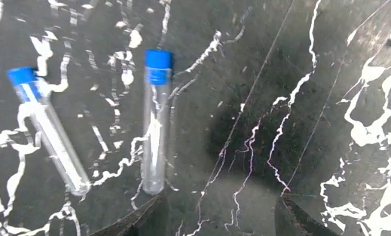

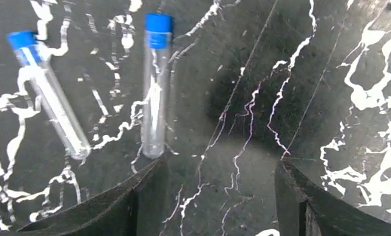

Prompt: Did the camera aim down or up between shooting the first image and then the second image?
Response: Down.

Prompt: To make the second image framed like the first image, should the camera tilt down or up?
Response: Up.

